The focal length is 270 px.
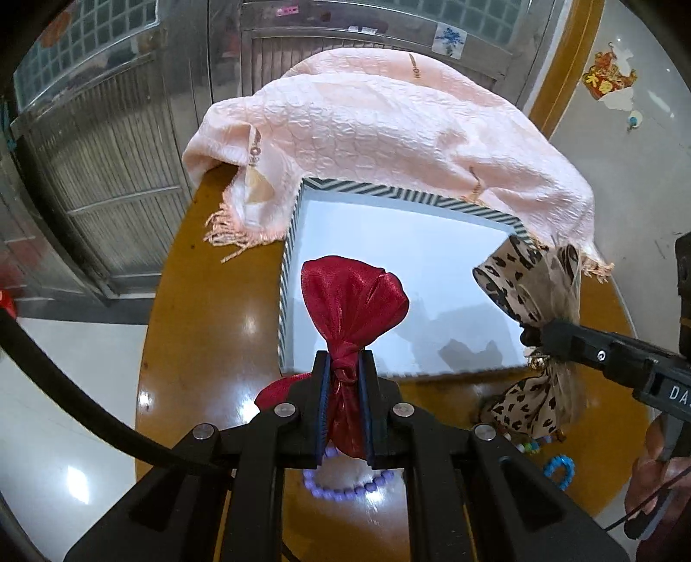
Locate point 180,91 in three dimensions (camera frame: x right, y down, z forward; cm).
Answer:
(-38.9, -46.8, 39.6)

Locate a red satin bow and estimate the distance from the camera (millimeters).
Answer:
(352, 303), 118 millimeters

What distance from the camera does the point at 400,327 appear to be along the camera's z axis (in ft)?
0.843

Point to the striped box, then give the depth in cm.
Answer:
(406, 195), 32.1 cm

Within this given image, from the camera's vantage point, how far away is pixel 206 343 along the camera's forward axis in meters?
0.223

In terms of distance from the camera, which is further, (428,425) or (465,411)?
(465,411)

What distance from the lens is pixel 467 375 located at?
0.240 meters

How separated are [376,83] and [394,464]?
0.489 meters

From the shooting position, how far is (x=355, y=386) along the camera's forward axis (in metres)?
0.111

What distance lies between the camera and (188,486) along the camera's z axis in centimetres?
4.3

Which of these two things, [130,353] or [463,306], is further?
[130,353]

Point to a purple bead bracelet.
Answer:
(346, 492)

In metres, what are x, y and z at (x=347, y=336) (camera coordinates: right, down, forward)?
(0.000, 0.020, 0.115)

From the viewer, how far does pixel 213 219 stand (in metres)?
0.298

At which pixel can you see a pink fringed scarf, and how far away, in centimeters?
(389, 126), 28.6 centimeters

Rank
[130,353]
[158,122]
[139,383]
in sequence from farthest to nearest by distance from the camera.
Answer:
[130,353] > [158,122] > [139,383]

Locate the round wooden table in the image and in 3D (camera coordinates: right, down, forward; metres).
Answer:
(190, 324), at (-0.154, 0.034, 0.229)

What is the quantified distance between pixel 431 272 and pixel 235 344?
226 millimetres

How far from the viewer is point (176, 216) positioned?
73.1 centimetres

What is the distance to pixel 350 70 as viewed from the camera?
38.9 cm

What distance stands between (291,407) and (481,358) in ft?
0.789

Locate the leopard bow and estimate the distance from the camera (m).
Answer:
(531,281), 0.120 m

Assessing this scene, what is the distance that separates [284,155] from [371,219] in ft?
0.483
